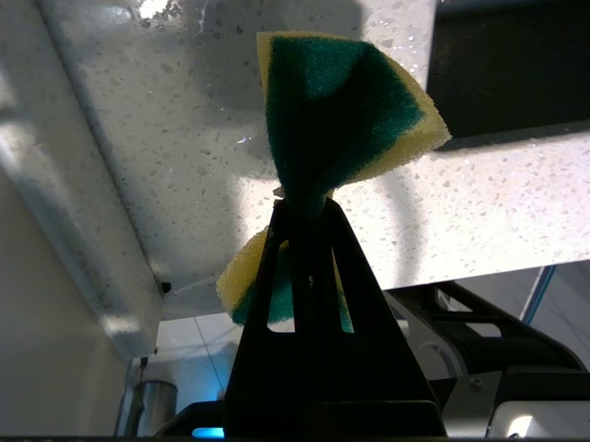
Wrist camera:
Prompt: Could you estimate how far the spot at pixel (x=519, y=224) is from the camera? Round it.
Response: 0.24 meters

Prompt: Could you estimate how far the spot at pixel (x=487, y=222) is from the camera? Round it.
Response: 0.24 meters

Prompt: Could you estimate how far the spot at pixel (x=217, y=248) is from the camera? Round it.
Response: 0.23 meters

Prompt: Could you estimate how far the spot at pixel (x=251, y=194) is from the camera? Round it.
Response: 0.22 meters

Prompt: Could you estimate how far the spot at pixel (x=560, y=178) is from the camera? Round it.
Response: 0.23 meters

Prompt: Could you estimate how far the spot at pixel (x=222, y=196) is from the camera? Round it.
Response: 0.22 meters

